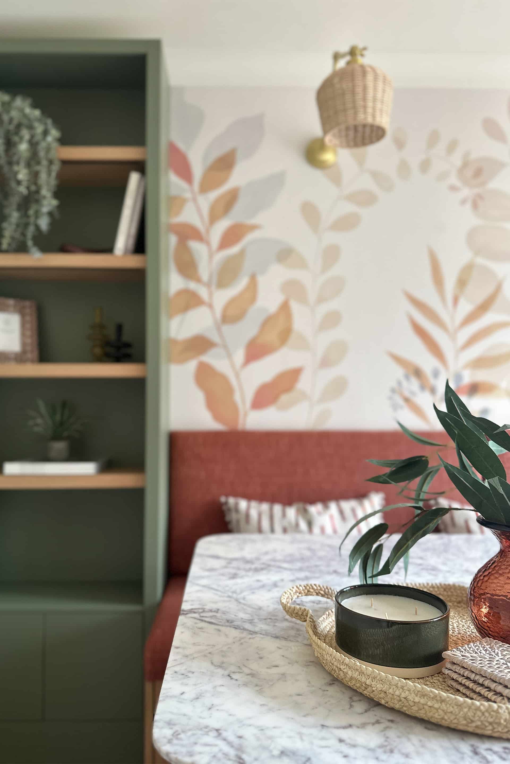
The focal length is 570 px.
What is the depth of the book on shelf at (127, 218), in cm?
196.6
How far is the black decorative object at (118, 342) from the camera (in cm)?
208.8
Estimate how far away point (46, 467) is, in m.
1.946
